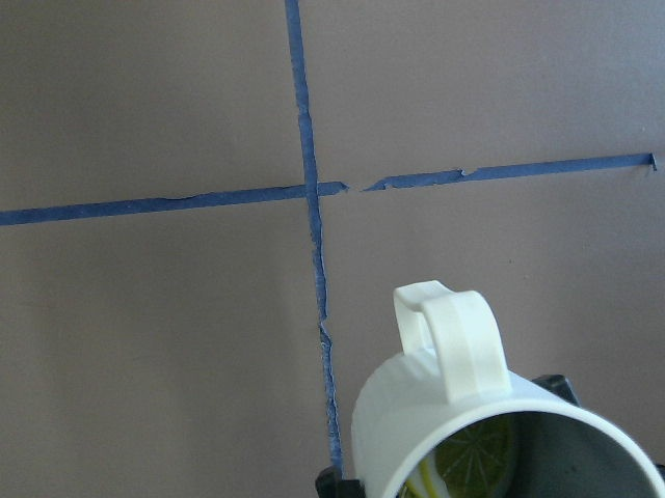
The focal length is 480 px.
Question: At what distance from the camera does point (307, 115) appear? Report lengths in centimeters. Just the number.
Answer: 36.5

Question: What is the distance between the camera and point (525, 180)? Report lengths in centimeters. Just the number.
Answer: 40.2

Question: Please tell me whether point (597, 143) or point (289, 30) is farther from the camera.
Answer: point (597, 143)

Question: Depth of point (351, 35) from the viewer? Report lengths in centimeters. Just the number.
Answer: 36.3

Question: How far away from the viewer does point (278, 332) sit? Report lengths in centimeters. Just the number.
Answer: 38.0

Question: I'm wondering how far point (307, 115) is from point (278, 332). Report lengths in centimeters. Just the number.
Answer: 16.9

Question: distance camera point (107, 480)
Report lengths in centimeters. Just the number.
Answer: 37.0

